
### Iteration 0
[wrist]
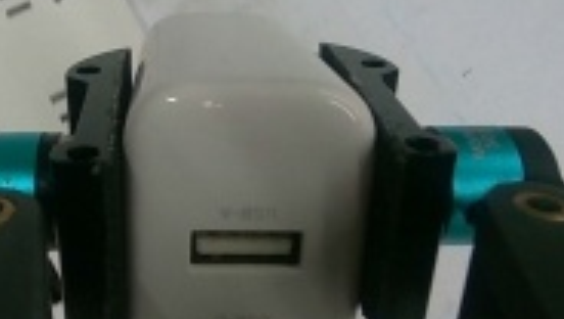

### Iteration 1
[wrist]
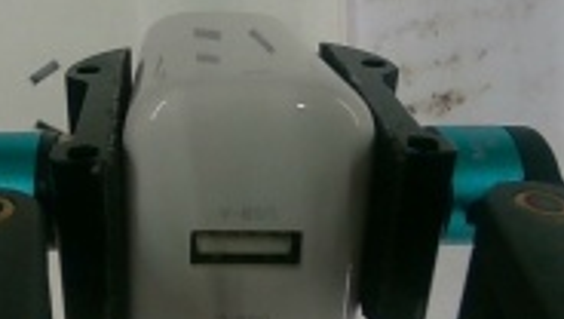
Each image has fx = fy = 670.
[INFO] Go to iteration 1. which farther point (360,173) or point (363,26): point (363,26)
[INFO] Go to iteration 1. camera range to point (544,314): 6.7 centimeters
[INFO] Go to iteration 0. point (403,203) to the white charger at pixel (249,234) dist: 2.0 centimeters
